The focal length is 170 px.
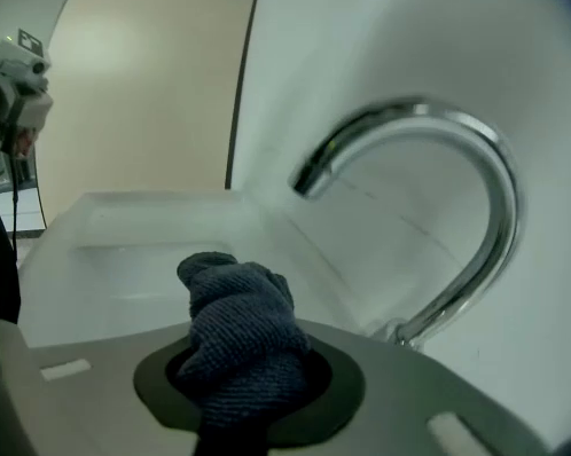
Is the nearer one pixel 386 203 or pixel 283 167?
pixel 386 203

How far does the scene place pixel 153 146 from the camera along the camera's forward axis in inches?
21.14

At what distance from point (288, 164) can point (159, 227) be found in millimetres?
322

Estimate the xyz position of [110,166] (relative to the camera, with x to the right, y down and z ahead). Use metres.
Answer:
(-0.698, -0.258, 0.471)

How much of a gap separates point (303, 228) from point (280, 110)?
0.314 meters

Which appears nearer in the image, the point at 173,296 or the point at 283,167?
the point at 173,296

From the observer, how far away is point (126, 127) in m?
0.451

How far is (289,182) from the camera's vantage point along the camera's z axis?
15.19 inches

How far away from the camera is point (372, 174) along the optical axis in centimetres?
21.9

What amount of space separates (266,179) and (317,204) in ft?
0.710

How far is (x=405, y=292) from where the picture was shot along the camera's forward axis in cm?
18.1

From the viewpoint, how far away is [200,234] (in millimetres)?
339

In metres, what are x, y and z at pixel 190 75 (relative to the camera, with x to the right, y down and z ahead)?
(-0.352, -0.620, 0.492)

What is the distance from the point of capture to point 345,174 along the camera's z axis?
0.843 feet

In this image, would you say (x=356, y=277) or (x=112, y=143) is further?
(x=112, y=143)

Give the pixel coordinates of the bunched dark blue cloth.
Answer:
(236, 317)

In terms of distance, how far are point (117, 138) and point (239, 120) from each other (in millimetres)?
511

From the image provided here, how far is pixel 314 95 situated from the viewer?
0.294m
